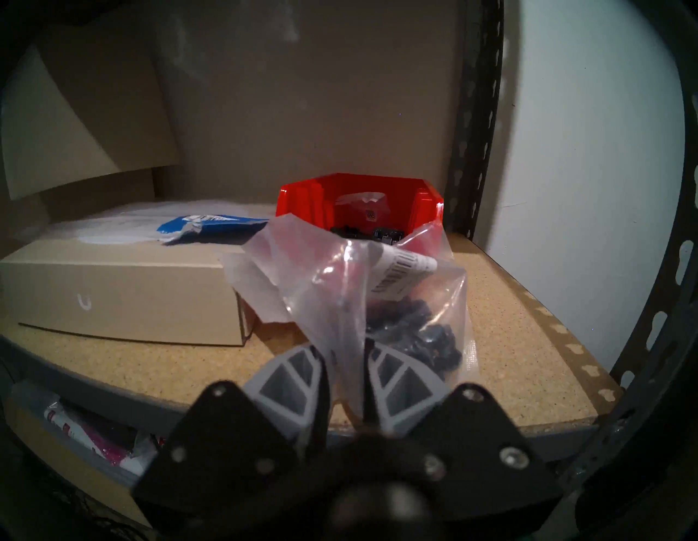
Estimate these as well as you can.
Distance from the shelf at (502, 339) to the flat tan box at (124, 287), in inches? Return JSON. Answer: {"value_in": 8.3}
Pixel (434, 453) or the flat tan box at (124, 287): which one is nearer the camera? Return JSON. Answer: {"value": "pixel (434, 453)"}
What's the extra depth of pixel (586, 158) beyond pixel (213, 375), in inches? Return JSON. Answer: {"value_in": 8.5}
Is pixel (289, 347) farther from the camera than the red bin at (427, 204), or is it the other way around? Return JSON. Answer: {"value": "red bin at (427, 204)"}
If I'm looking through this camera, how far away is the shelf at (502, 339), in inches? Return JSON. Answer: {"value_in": 6.0}
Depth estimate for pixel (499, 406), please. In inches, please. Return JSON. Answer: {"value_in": 2.8}
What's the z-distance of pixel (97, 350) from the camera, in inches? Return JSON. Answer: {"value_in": 4.7}
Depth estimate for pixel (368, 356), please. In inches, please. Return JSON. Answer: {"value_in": 4.0}
